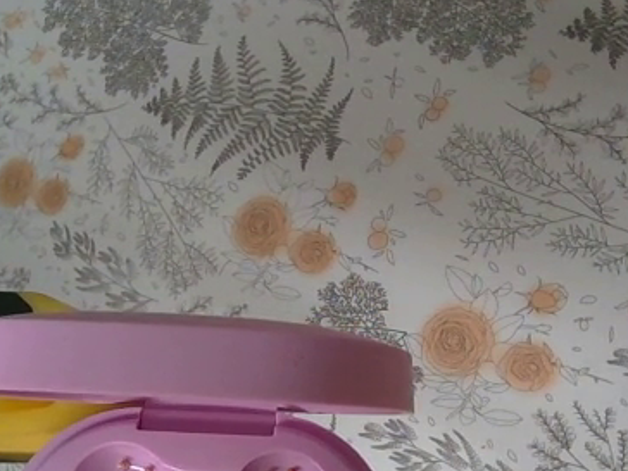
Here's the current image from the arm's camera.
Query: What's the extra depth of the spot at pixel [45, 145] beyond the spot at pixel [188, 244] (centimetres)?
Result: 7.2
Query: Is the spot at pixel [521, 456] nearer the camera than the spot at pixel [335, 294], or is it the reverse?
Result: spot at pixel [521, 456]
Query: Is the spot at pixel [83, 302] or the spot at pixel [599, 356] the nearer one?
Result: spot at pixel [599, 356]
